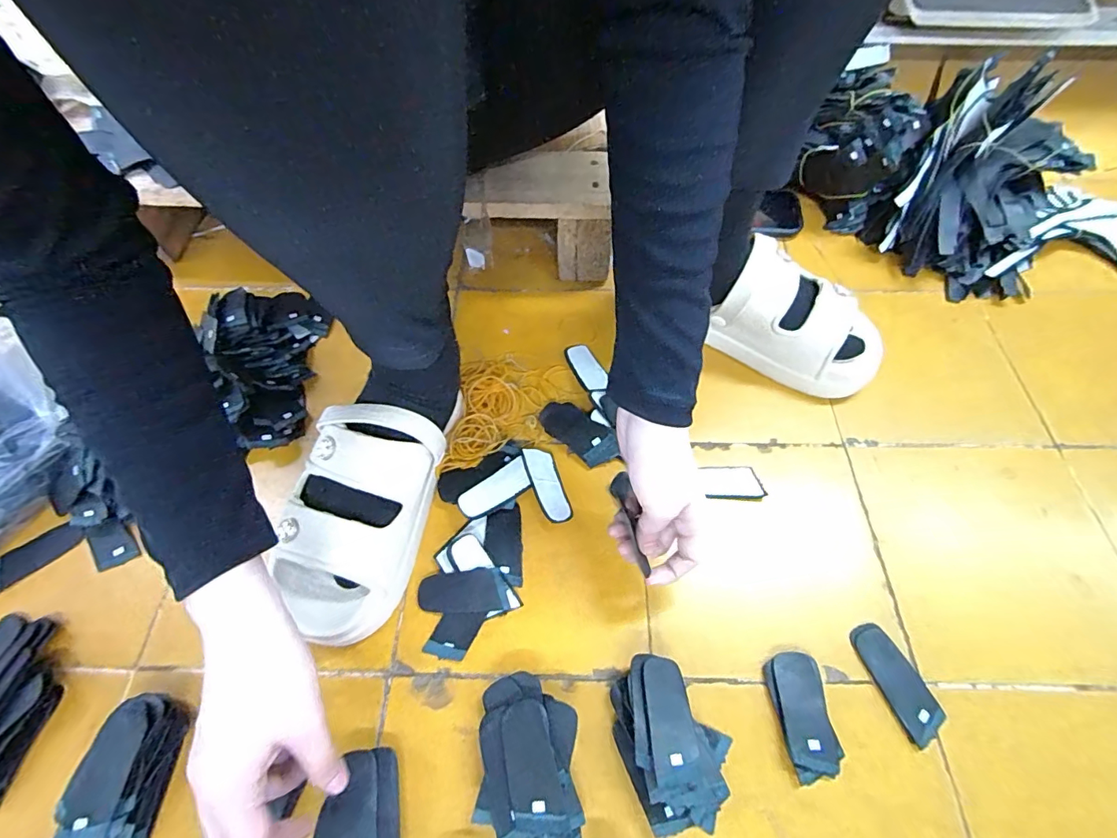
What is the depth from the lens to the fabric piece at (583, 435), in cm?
47.1
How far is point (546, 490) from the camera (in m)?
0.444
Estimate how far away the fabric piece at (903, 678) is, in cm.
36.2
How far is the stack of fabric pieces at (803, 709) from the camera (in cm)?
34.9
